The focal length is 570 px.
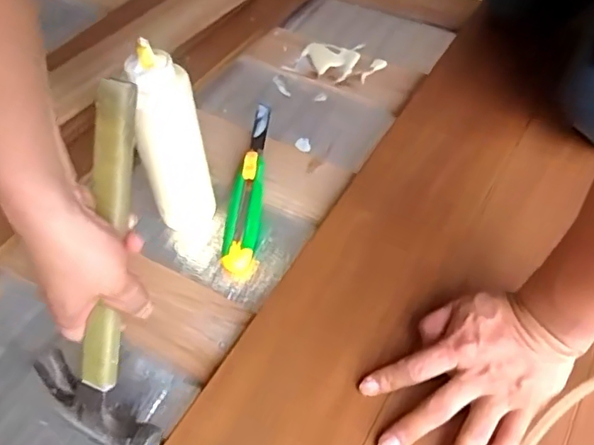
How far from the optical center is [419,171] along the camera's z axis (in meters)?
0.62

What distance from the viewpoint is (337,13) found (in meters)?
0.88

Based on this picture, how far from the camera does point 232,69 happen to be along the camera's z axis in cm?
79.2

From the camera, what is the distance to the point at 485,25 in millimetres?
772

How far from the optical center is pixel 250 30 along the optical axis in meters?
0.82

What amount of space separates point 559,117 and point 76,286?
1.875 ft

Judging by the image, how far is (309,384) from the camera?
477 millimetres

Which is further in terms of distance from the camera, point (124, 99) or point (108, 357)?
point (108, 357)

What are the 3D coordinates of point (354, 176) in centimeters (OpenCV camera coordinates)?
(6.3, -5.1, 63.5)

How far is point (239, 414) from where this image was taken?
0.46 m

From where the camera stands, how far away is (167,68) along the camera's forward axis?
0.48 meters

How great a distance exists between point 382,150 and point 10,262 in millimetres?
410

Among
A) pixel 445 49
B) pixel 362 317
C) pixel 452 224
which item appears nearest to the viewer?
pixel 362 317

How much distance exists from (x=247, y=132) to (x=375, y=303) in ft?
0.98

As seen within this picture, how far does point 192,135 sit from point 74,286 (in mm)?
204

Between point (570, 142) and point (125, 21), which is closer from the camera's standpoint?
point (570, 142)

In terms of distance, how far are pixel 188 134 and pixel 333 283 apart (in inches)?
7.70

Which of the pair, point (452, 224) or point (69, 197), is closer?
point (69, 197)

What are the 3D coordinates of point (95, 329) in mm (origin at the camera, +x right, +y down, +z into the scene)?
(-157, 84, 446)

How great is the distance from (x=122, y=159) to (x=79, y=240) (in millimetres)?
65

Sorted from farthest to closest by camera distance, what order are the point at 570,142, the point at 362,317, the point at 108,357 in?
the point at 570,142, the point at 362,317, the point at 108,357

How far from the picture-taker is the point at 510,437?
1.409 ft

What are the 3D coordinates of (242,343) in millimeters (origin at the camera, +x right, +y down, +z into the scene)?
(-47, 106, 501)
